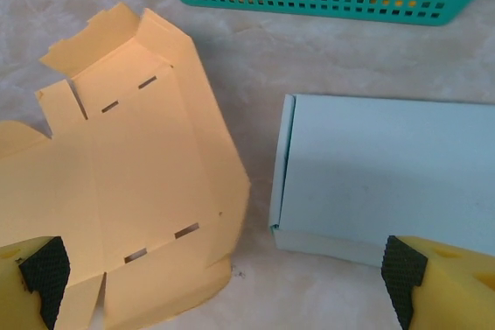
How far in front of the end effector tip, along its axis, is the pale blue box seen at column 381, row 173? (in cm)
Around 11.0 cm
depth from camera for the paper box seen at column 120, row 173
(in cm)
Around 29.3 cm
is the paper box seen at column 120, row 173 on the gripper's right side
No
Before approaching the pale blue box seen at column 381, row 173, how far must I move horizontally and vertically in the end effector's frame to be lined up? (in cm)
Right 9.8 cm and down 4.9 cm
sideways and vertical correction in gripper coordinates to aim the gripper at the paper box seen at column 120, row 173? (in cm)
Left 8.8 cm and down 9.4 cm
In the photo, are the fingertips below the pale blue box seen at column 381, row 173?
Yes
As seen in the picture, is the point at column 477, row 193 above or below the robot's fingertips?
Above
